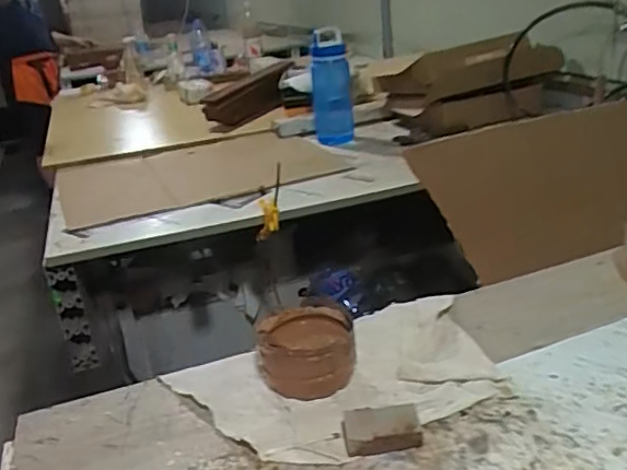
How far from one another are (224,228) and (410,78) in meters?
0.749

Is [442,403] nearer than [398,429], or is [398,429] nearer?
[398,429]

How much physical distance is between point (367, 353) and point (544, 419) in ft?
0.697

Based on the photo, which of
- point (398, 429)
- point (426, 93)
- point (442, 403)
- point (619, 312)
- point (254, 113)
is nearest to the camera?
point (398, 429)

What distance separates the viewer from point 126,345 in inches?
66.73

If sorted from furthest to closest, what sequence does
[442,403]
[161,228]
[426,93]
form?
1. [426,93]
2. [161,228]
3. [442,403]

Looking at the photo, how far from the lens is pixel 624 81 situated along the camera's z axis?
4.643ft

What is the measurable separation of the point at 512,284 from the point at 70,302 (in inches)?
34.45

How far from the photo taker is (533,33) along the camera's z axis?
1534mm

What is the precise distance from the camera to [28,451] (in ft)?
2.074

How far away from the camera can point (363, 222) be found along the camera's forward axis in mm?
1485

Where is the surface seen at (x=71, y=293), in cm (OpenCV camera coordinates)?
(-49.2, 11.9, 124.7)

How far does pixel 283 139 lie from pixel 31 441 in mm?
1331

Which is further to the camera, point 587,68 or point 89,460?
point 587,68

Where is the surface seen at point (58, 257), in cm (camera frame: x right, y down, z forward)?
(-50.9, 4.5, 122.4)

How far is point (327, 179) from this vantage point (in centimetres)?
147.6

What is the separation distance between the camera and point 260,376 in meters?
0.701

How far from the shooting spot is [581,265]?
0.861 meters

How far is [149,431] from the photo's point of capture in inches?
25.12

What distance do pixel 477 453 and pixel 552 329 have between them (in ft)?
0.773

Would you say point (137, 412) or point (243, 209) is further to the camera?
point (243, 209)

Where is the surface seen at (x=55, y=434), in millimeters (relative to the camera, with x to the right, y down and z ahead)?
(-270, 209, 642)

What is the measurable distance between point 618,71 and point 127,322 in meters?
1.389
